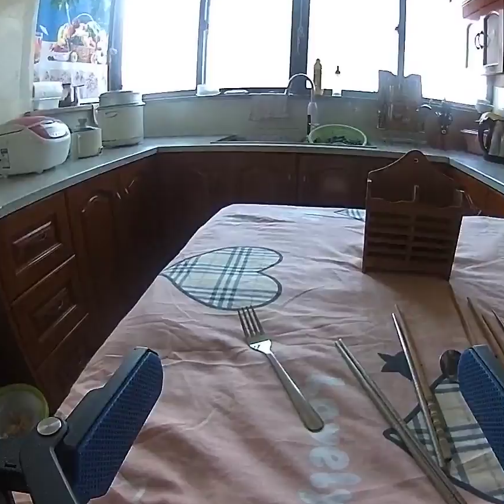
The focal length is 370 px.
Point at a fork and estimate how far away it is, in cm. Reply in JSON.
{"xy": [255, 337], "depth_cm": 41.9}
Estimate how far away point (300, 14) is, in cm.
224.1
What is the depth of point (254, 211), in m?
0.849
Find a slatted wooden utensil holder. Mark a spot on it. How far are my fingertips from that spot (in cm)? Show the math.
Where the fingertips would meet: at (303, 342), depth: about 13.1 cm
Slatted wooden utensil holder: at (414, 203), depth: about 54.8 cm
Ahead = object depth - fingertip depth = 54.8 - 13.1 = 41.7 cm
Right of the fingertips: about 17.0 cm
Down from the fingertips: about -10.2 cm
Distance = sqrt(ahead^2 + right^2 + down^2) = sqrt(41.7^2 + 17.0^2 + (-10.2)^2) = 46.2 cm
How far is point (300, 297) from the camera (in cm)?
50.8
